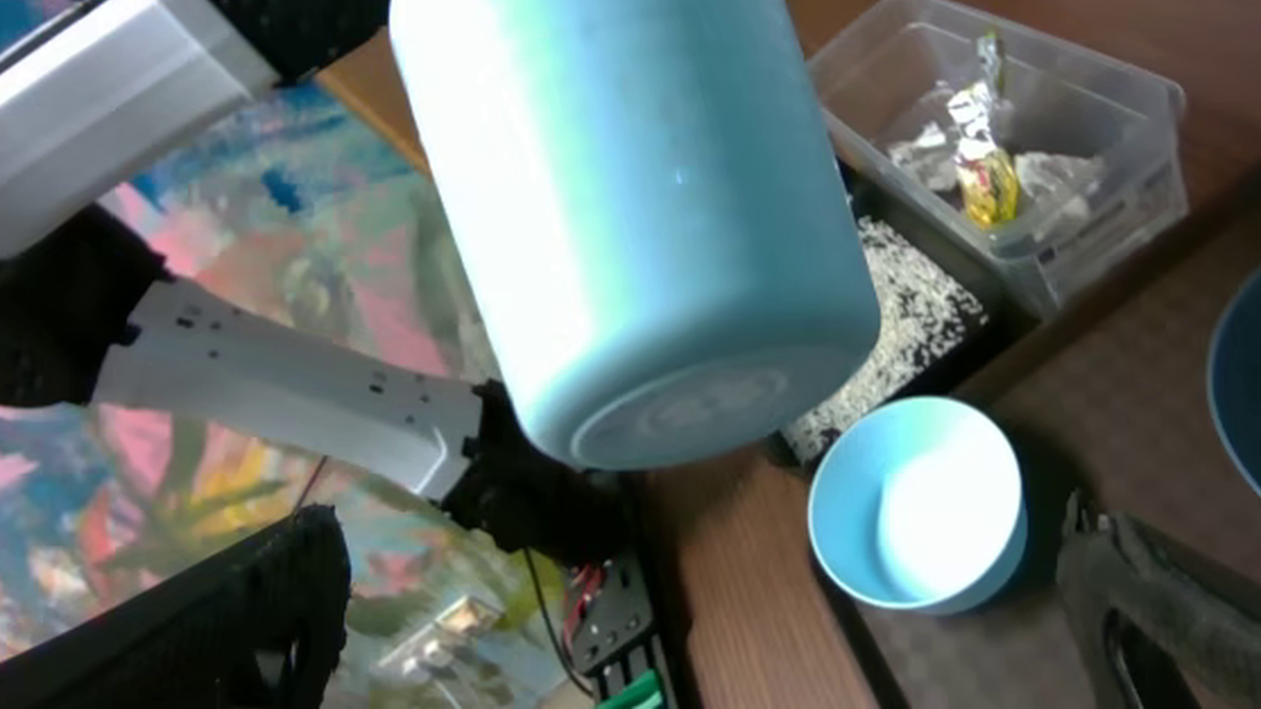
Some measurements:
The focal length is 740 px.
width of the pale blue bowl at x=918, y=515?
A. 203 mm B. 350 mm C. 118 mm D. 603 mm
C
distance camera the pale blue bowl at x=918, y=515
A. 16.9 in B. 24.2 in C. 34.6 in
A
